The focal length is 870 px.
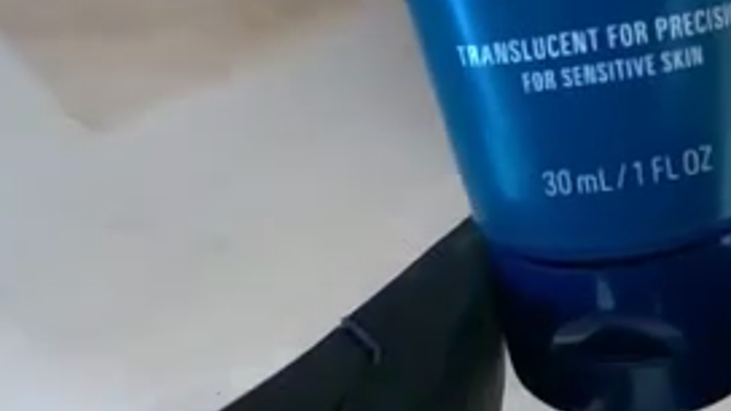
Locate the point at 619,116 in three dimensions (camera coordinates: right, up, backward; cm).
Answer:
(2.2, 0.7, -7.2)

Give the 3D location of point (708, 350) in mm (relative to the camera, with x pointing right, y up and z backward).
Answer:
(32, -14, -80)

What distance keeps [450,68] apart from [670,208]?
0.02 m

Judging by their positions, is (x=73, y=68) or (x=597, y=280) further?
(x=73, y=68)

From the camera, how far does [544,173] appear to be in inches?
3.01

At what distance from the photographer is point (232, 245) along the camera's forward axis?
138 millimetres

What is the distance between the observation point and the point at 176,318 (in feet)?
0.48

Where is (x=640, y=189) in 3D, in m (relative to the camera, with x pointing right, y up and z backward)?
(0.024, 0.001, -0.074)

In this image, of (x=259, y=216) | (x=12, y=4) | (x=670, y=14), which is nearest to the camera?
(x=670, y=14)

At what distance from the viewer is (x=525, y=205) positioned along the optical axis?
3.11 inches

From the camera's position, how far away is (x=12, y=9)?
113 millimetres

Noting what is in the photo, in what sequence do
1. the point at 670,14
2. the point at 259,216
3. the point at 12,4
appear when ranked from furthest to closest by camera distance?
the point at 259,216, the point at 12,4, the point at 670,14

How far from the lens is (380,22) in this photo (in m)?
0.12

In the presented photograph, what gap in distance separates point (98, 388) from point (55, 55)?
0.06m

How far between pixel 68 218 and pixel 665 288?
0.289ft

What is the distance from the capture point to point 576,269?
0.261 feet

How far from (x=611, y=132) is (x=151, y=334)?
96mm

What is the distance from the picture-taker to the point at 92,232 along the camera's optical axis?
13.5cm

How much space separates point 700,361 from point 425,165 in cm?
6.0

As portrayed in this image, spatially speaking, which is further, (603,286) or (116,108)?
(116,108)

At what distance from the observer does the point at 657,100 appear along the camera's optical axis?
71 mm

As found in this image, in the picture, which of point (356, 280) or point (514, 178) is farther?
point (356, 280)

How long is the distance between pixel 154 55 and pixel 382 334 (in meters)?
0.06
